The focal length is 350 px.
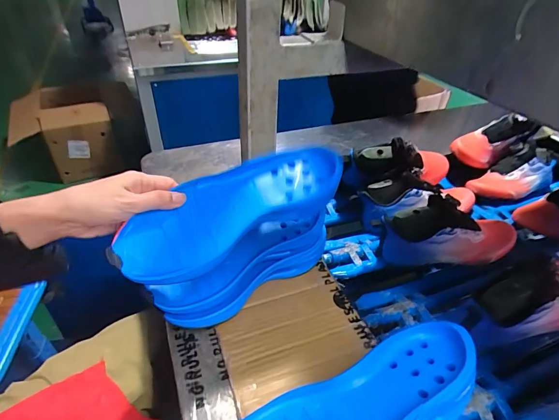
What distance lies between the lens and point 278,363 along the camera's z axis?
40.2cm

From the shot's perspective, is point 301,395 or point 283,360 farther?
point 283,360

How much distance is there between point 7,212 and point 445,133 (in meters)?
1.055

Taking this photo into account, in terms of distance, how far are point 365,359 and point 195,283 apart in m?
0.221

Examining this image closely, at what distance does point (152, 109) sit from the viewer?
153.1cm

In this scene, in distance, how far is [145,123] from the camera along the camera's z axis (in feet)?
5.309

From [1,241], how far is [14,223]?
0.062 ft

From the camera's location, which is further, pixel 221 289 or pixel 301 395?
pixel 221 289

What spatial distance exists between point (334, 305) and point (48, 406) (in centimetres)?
37.9

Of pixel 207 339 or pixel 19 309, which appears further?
pixel 19 309

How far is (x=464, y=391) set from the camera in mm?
312

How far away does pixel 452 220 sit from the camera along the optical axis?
0.565 metres

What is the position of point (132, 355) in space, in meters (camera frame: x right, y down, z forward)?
(-0.222, 0.219, 0.524)

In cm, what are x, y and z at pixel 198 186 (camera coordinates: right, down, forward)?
(-9.0, -2.6, 38.7)

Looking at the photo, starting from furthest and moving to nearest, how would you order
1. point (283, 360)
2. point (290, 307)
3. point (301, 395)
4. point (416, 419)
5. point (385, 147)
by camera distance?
point (385, 147), point (290, 307), point (283, 360), point (301, 395), point (416, 419)

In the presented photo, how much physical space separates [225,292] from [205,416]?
5.33 inches

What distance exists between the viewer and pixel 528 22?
224 millimetres

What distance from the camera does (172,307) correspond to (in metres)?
0.410

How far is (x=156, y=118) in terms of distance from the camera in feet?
5.099

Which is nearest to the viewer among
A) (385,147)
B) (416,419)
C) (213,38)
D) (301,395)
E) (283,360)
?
(416,419)

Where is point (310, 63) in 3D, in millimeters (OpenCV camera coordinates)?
(36, -174, 412)

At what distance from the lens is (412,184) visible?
65.3cm

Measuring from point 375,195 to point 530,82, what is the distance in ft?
1.425
